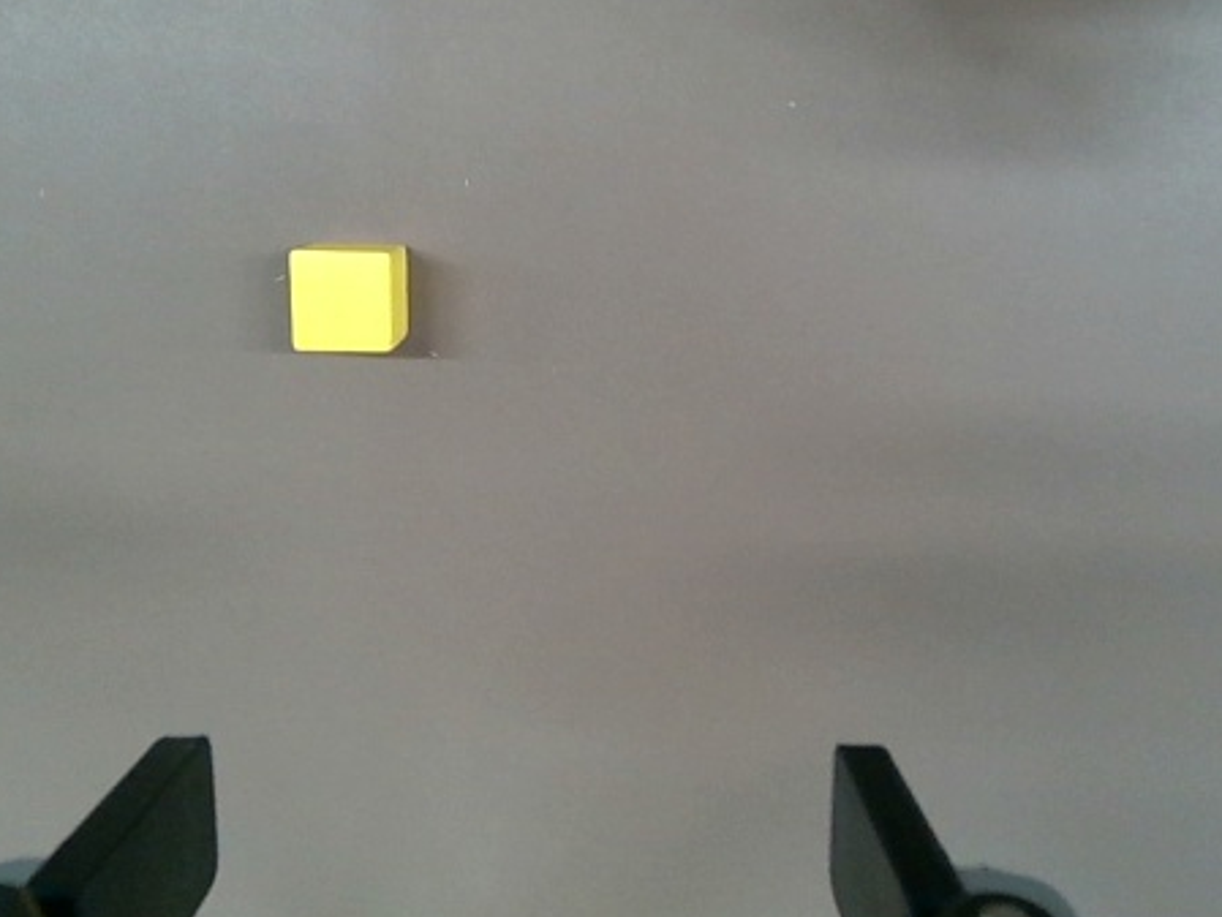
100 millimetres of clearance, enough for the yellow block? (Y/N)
Y
